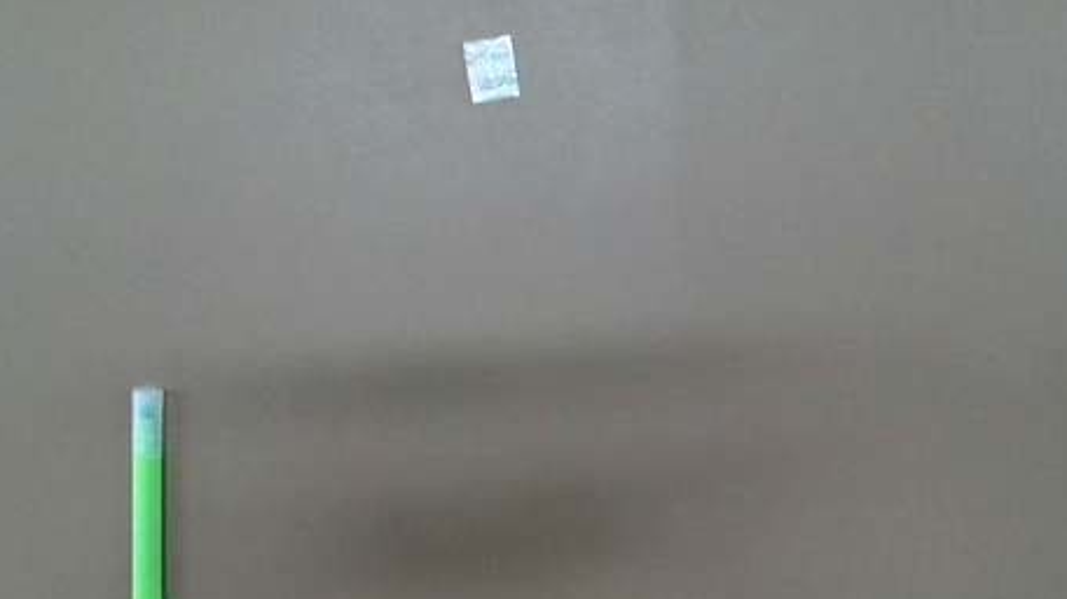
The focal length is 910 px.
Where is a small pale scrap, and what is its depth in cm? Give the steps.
Location: (494, 71)
Endpoints: (486, 38), (496, 102)
Span in the image = sqrt((496 - 486)^2 + (102 - 38)^2) = 65 px
True span ≈ 3.1 cm
Distance = focal length * true span / span in the image = 910 * 3.1 / 65 = 43.4 cm
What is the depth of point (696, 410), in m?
0.481
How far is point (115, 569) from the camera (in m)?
0.498
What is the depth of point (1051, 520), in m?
0.494
